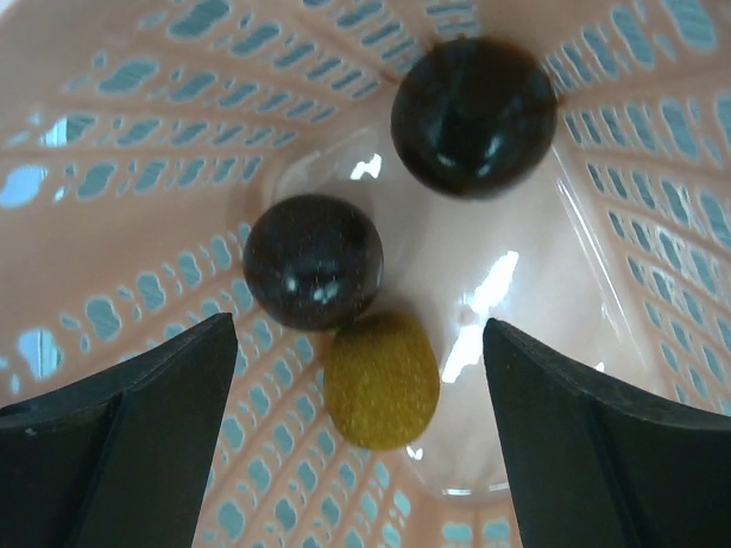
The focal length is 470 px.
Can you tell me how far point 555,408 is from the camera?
0.094 meters

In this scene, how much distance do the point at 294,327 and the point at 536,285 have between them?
12.1cm

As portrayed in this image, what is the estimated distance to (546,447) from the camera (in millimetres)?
98

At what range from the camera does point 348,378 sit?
0.226m

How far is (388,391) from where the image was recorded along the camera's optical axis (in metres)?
0.219

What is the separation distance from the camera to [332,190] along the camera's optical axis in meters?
0.241

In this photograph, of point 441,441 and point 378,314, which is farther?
point 441,441

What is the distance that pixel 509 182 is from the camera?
18.2cm

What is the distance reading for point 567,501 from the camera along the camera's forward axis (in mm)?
88

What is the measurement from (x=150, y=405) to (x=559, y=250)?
0.193 meters

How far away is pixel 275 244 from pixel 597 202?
5.70 inches

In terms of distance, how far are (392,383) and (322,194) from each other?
4.00 inches

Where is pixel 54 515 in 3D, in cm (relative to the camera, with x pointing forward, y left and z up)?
(6.5, 4.4, -3.4)

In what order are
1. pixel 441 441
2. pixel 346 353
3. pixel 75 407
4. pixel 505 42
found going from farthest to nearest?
pixel 441 441
pixel 346 353
pixel 505 42
pixel 75 407

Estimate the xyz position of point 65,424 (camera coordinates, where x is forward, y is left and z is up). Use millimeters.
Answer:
(65, 42, -21)

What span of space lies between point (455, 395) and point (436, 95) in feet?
0.545

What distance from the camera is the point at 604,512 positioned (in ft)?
0.247

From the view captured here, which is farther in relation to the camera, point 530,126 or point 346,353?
point 346,353

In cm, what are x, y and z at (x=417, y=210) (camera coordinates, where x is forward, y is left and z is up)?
(23.4, -2.6, 3.2)

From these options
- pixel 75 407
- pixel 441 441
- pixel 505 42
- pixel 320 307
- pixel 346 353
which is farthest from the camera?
pixel 441 441

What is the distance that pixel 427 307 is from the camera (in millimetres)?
249

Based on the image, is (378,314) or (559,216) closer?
(559,216)
